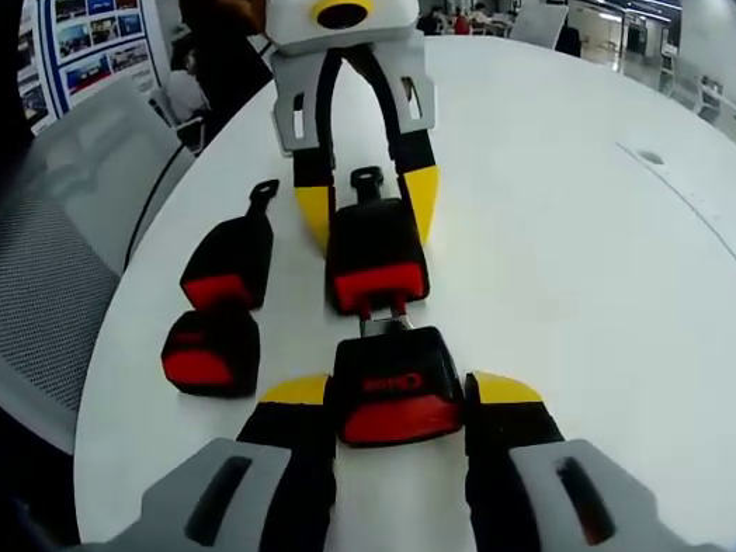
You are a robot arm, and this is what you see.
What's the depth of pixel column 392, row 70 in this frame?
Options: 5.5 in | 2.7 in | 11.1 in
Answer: 5.5 in
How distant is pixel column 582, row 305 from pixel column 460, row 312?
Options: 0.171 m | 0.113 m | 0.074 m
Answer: 0.074 m
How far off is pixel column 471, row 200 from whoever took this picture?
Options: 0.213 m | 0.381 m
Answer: 0.213 m
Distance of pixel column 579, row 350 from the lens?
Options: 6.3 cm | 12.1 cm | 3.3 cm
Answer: 12.1 cm
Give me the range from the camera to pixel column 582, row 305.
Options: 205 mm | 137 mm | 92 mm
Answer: 137 mm
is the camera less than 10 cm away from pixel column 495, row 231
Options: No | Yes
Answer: No
